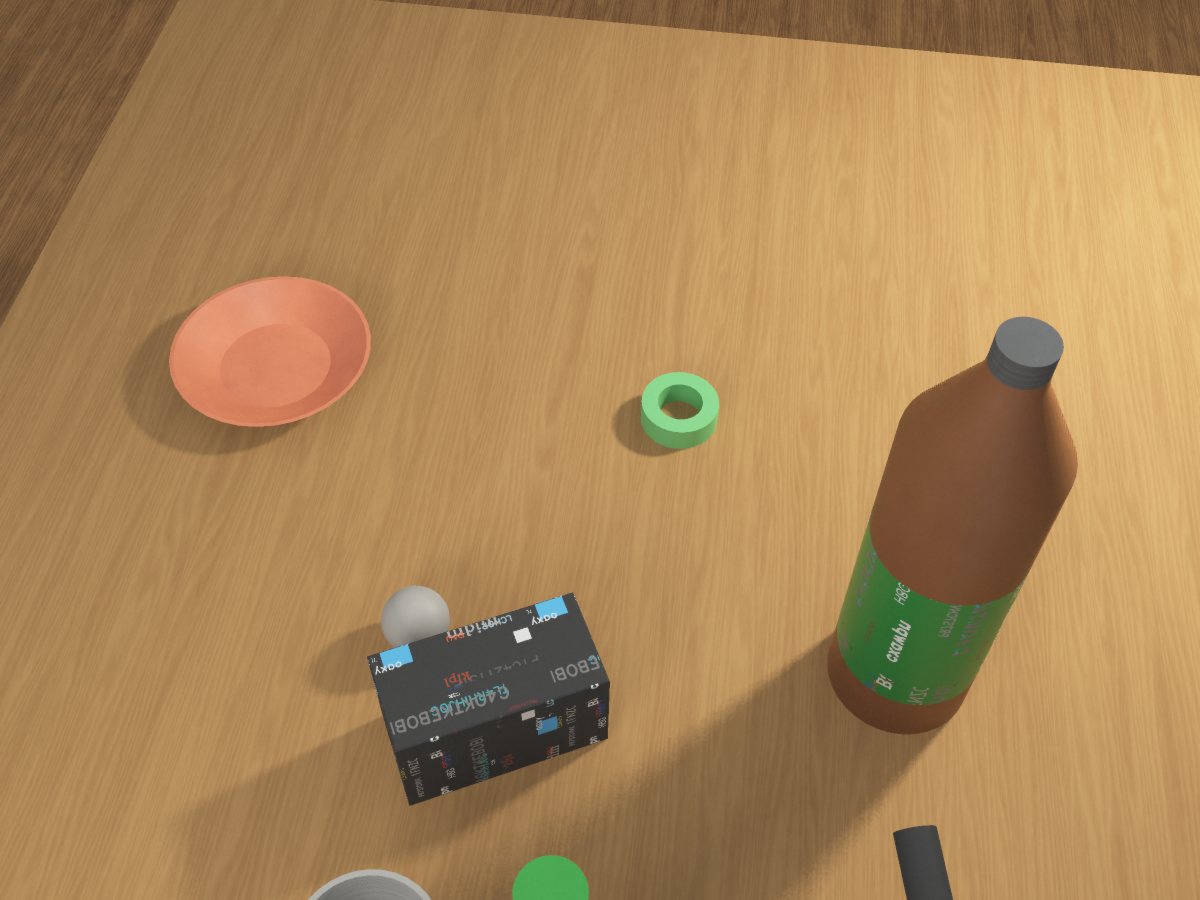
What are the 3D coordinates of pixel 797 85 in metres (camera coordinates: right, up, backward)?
(0.176, 0.325, -1.192)

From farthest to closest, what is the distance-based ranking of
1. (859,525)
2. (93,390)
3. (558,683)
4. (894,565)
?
1. (93,390)
2. (859,525)
3. (558,683)
4. (894,565)

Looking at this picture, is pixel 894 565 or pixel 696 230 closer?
pixel 894 565

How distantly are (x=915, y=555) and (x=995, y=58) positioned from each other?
0.709 m

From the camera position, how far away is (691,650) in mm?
850

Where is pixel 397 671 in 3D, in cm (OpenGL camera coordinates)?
(-11.4, -12.5, -75.4)

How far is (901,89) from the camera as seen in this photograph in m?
1.190

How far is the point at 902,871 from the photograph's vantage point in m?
0.652

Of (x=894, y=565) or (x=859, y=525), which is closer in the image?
(x=894, y=565)

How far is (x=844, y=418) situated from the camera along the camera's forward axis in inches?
37.99

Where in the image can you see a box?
(492, 697)

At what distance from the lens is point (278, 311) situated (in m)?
1.009

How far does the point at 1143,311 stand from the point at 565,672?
0.568m

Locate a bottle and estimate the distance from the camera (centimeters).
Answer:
[953,533], 64.7 centimeters

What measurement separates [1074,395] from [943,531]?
0.385 meters

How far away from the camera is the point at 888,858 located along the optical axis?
0.771 meters

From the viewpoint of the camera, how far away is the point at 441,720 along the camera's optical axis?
736 millimetres

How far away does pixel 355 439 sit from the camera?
94.8 cm

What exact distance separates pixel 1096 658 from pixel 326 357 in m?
0.572
